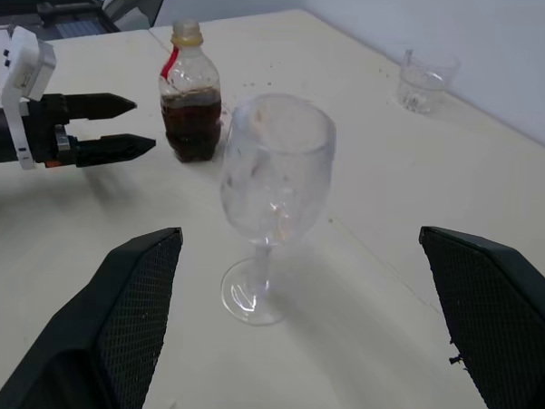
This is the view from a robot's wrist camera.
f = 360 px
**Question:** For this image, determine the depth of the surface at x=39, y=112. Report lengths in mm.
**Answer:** 300 mm

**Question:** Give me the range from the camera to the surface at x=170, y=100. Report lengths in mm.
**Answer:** 378 mm

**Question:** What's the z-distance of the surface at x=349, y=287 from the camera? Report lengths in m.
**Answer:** 0.335 m

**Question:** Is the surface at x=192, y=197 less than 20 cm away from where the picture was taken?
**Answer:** no

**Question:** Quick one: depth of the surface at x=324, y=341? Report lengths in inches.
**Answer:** 11.7 in

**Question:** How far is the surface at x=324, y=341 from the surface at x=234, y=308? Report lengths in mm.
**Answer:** 80 mm

